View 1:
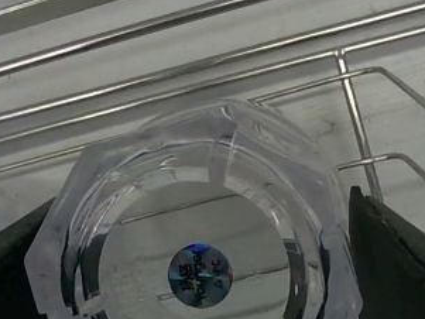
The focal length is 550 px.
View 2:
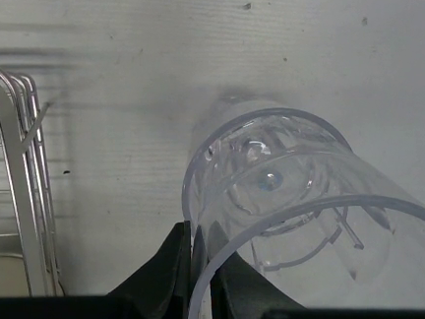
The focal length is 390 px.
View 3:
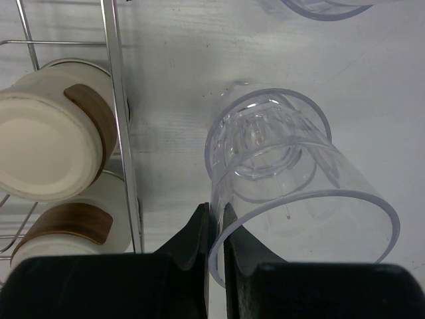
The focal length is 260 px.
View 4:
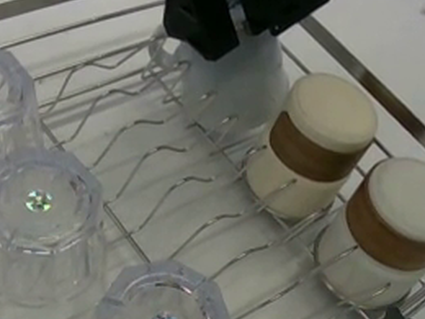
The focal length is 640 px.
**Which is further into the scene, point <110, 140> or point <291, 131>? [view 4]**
Point <110, 140>, by depth.

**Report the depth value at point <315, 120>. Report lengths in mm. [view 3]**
About 254mm from the camera.

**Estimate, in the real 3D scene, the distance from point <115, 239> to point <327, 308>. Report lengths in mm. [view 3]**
173mm or so.

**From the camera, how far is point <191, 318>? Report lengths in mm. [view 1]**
It's roughly 123mm from the lens.

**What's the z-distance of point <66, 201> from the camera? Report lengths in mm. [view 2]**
Approximately 261mm.

